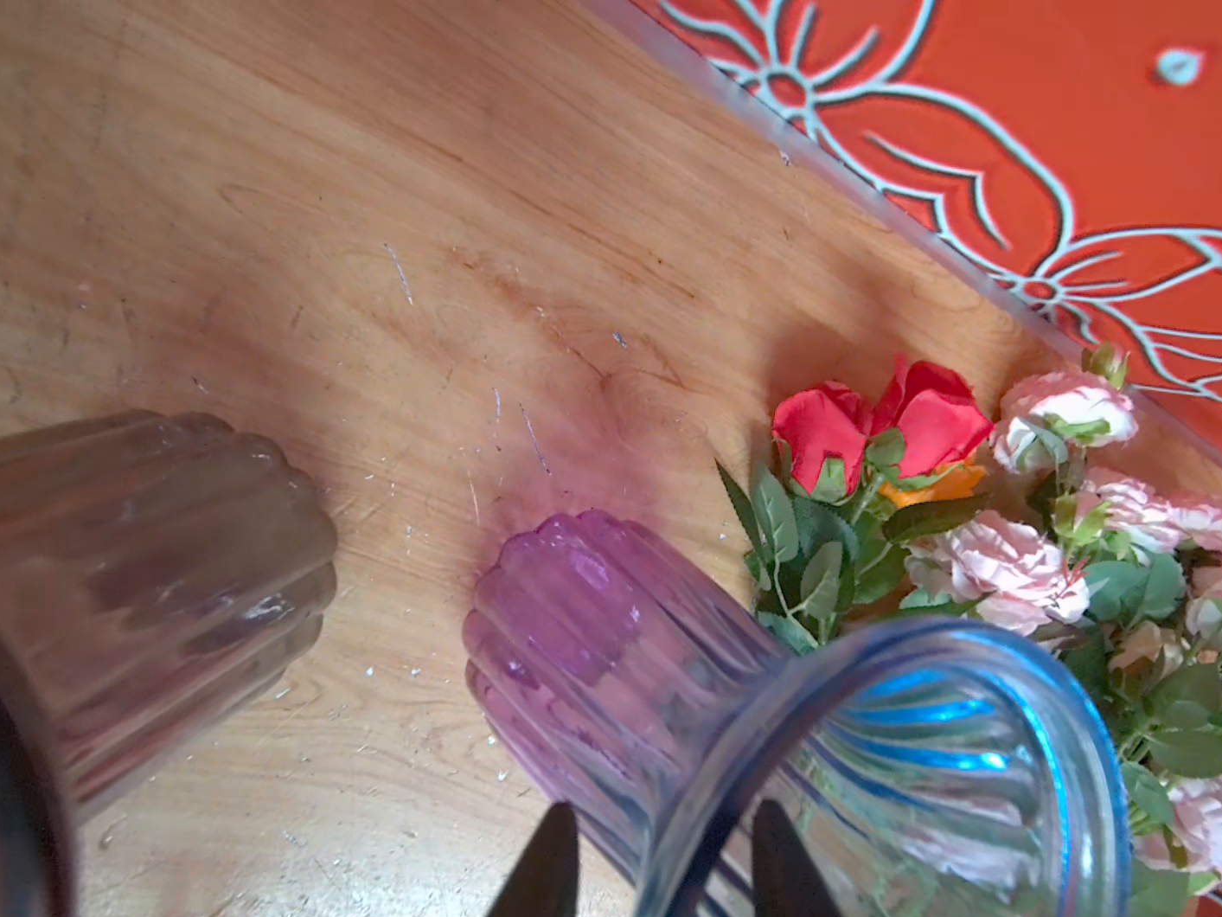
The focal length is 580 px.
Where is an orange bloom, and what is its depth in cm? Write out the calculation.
Location: (955, 484)
Edge pixels: (886, 497), (985, 475)
Apparent size = √((985 - 886)² + (497 - 475)²) = 101 px
True size ≈ 5.7 cm
Depth = focal length · true size / apparent size = 580 · 5.7 / 101 = 32.7 cm
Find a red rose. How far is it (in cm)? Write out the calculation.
Location: (926, 405)
Edge pixels: (897, 373), (955, 463)
Apparent size = √((955 - 897)² + (463 - 373)²) = 107 px
True size ≈ 5.2 cm
Depth = focal length · true size / apparent size = 580 · 5.2 / 107 = 28.2 cm
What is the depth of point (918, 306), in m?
0.372
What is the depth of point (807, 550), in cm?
31.8
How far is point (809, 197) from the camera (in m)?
0.339
